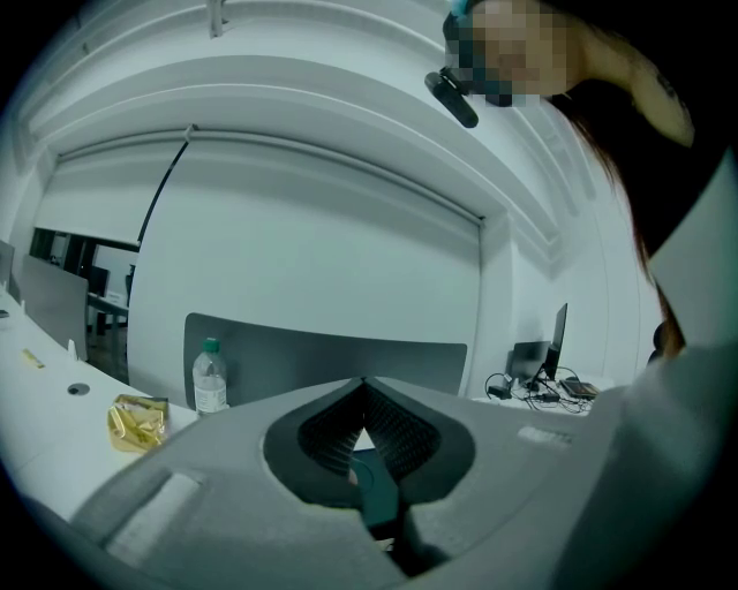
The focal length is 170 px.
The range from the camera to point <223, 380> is 26 cm.
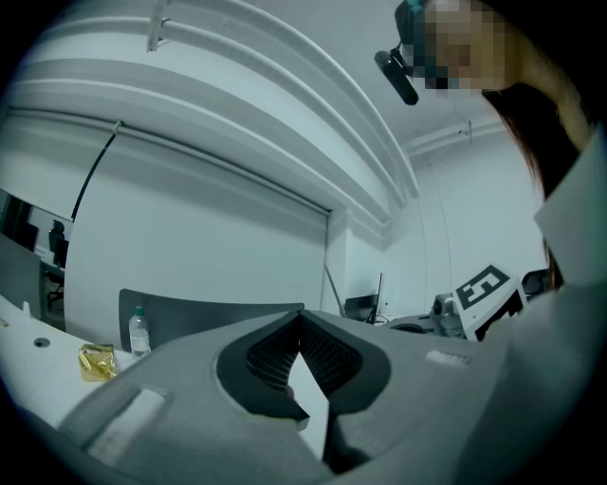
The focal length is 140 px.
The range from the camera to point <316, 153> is 100 cm.
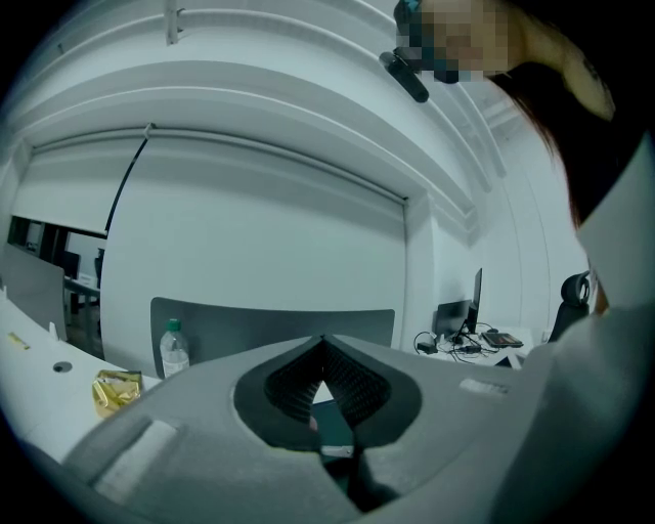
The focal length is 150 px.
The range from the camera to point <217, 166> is 60 cm.
